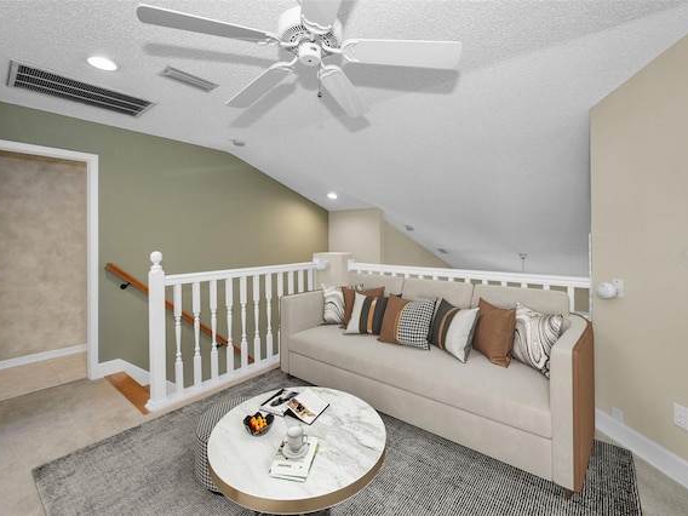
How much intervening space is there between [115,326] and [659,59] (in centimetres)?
463

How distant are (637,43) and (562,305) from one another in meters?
1.52

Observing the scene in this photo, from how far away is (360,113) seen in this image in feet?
6.46

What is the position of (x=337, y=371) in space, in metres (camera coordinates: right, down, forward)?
(-0.05, 0.85, 2.52)

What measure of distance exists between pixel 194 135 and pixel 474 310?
3343 mm

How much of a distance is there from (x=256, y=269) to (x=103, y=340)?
168 cm

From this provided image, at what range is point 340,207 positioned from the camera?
18.3ft

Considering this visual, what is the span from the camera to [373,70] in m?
2.25

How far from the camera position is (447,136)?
301 cm

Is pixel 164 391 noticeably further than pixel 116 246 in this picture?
No

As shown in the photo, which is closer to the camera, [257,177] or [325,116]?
[325,116]

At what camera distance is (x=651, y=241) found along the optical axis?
192 cm

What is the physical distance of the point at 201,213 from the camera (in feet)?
13.4

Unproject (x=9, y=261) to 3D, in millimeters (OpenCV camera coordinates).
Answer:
(-3590, 32, 3506)

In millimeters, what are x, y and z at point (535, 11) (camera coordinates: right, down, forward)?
(934, -1203, 1657)

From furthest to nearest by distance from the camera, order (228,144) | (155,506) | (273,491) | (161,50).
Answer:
(228,144)
(161,50)
(155,506)
(273,491)

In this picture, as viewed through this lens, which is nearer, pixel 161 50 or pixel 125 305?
pixel 161 50

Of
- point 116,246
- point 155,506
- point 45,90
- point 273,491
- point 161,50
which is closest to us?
point 273,491

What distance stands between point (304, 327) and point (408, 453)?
1.33 meters

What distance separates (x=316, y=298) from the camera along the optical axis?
307 centimetres

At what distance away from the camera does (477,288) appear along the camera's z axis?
8.47ft

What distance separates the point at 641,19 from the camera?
1.69 m

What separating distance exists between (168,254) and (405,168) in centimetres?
283
